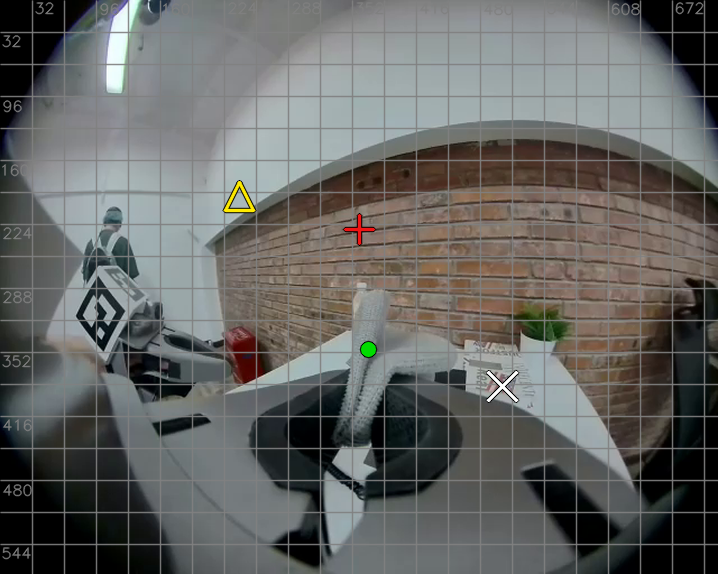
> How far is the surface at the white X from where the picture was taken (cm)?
26.9
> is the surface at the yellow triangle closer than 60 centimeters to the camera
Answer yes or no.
no
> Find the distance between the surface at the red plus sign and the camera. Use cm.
68.2
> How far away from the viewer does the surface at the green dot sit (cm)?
9.7
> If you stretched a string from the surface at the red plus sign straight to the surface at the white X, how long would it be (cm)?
68.5
